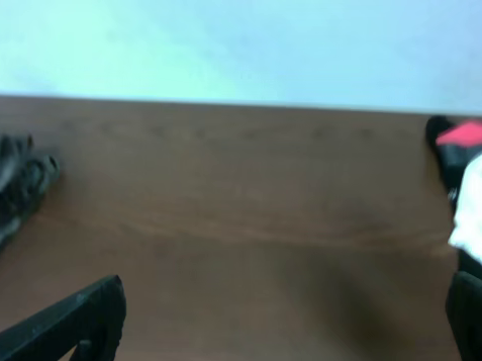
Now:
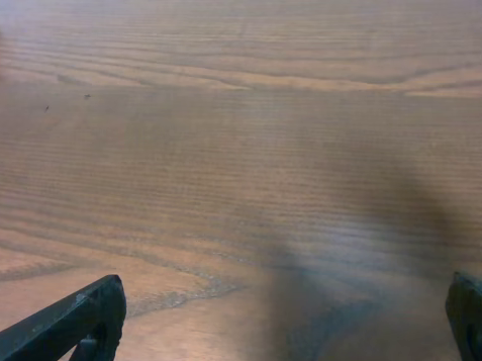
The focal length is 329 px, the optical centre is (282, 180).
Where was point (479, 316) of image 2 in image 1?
on the gripper
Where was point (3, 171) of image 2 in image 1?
hidden
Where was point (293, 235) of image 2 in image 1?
[280, 348]
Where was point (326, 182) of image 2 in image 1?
[299, 312]
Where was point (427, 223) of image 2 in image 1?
[356, 341]
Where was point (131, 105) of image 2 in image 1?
[173, 250]
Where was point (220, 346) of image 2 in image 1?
out of view
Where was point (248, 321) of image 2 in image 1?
out of view
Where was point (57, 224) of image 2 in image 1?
[134, 341]
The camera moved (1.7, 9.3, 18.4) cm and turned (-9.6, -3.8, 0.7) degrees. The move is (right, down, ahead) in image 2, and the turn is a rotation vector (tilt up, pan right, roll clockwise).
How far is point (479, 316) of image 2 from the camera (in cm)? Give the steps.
Match in image 1: it moves with the camera, so can't triangulate
Estimated depth ≈ 8.0 cm
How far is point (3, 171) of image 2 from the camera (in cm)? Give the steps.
Match in image 1: hidden, so can't triangulate
Estimated depth ≈ 27.0 cm
